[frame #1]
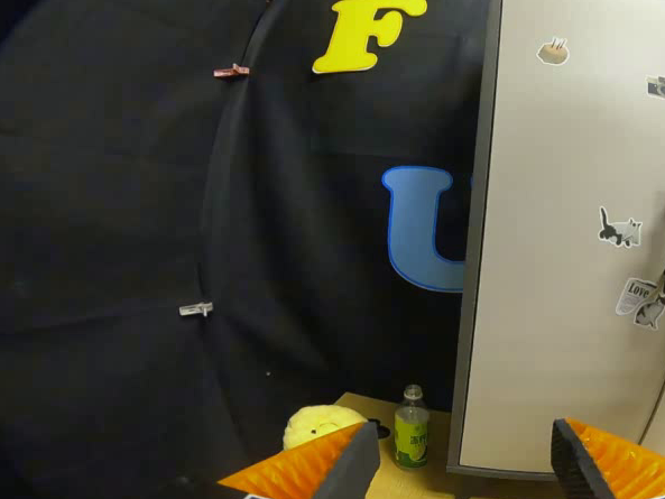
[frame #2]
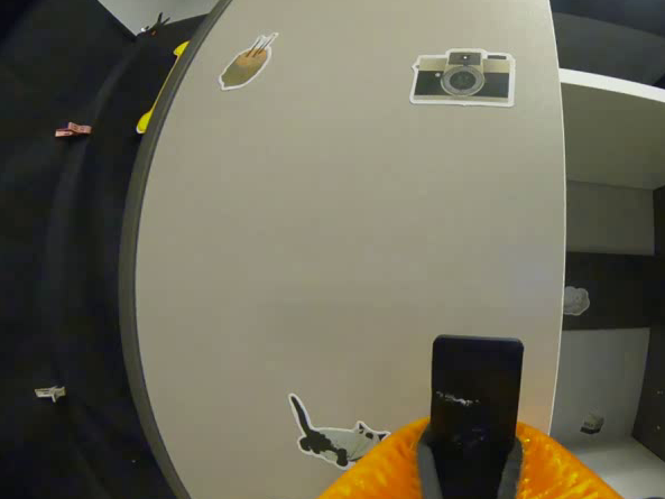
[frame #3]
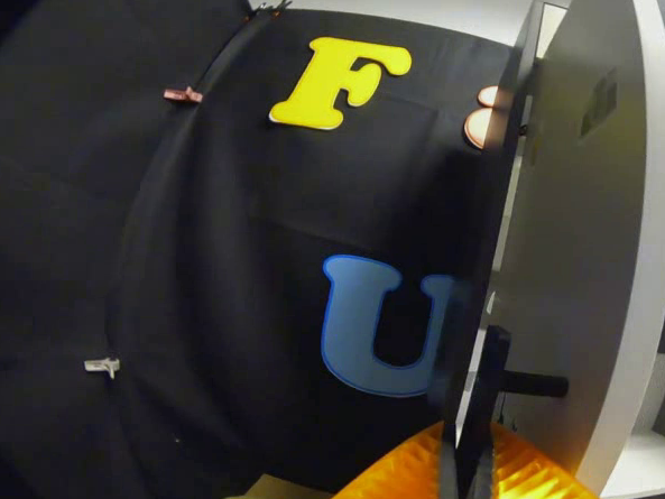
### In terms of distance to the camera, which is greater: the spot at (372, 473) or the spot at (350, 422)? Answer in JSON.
{"estimate": "spot at (350, 422)"}

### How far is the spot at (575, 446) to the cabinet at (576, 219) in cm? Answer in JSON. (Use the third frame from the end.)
{"estimate_cm": 29.9}

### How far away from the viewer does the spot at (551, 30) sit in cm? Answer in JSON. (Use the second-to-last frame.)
{"estimate_cm": 14.0}

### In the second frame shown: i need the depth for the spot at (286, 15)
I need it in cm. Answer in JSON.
{"estimate_cm": 20.2}

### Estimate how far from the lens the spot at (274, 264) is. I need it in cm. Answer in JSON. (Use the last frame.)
{"estimate_cm": 70.2}

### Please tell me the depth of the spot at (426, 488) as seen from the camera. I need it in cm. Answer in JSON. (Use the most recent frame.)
{"estimate_cm": 8.1}

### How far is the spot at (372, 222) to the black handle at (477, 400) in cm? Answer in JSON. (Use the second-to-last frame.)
{"estimate_cm": 9.2}

